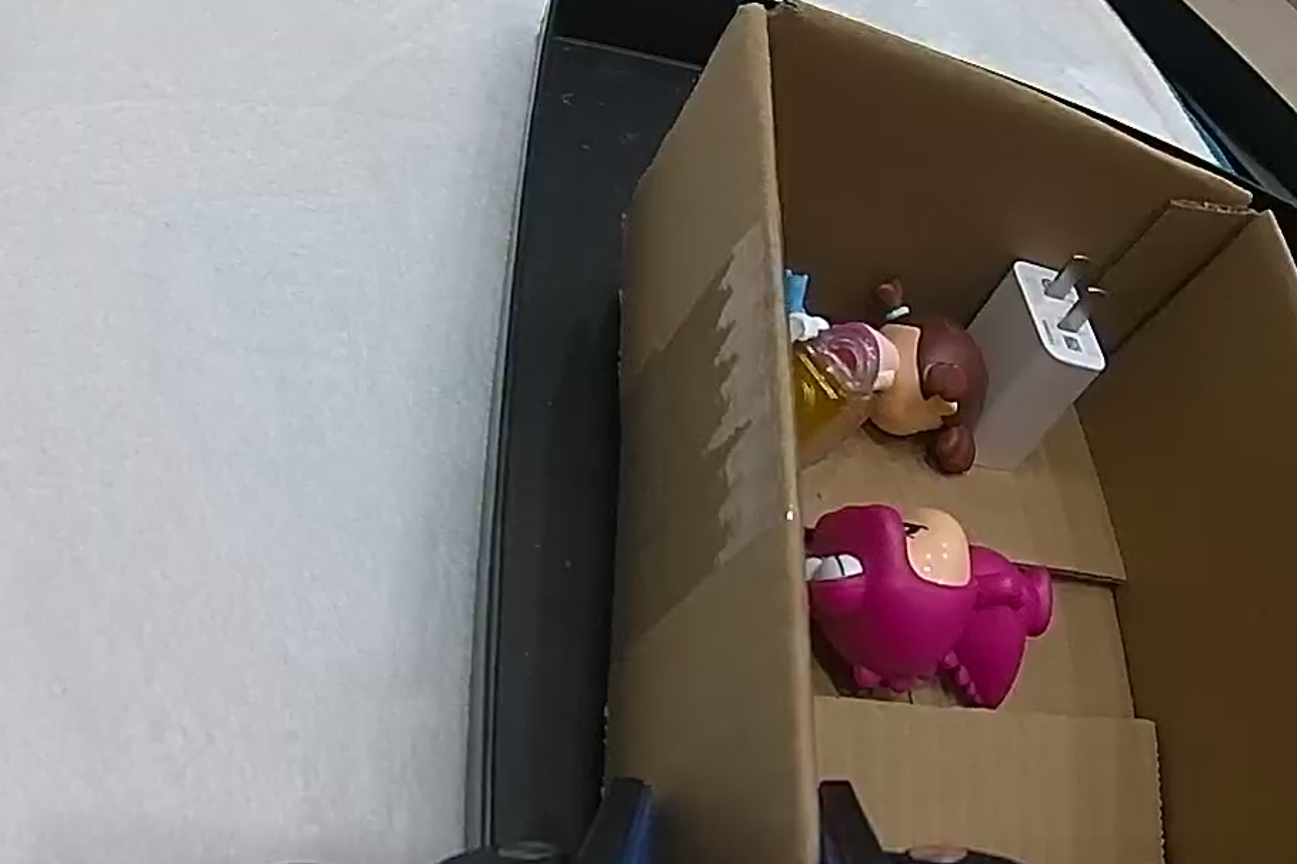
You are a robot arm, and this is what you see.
[request] Sanity check: how long is the white charger plug really in millimetres? Number only.
[reply] 49
[request] For this image, determine the depth of the cardboard box. Use millimetres. Number only.
[reply] 233
[request] How far from the brown-haired doll at x=926, y=380 is the small yellow bottle at x=829, y=380 in millimetres? Number only.
[reply] 32
[request] Give me the direct distance from the cardboard box at x=1290, y=516 to the white charger plug at x=1047, y=366. Use millimetres. Number only.
[reply] 72
